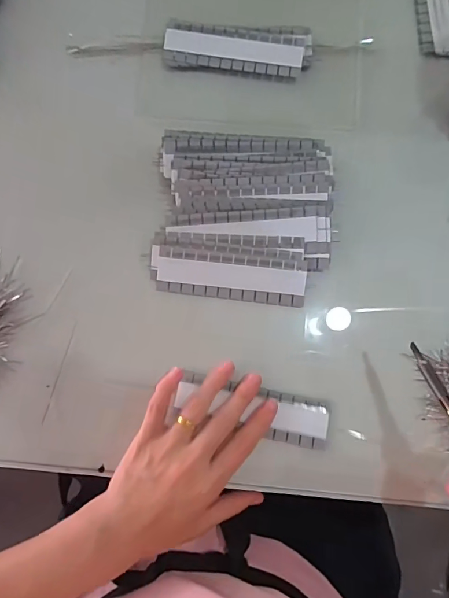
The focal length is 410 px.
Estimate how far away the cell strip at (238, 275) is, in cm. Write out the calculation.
Opposite edges: (151, 265), (306, 285)
Physical span ≈ 13.3 cm
Apparent span = √((306 − 151)² + (285 − 265)²) = 156 px
Distance = focal length × physical span / apparent span = 410 × 13.3 / 156 = 35.0 cm
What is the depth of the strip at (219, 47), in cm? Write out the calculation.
Opposite edges: (67, 51), (371, 38)
Physical span ≈ 28.2 cm
Apparent span = √((371 − 67)² + (51 − 38)²) = 304 px
Distance = focal length × physical span / apparent span = 410 × 28.2 / 304 = 38.0 cm
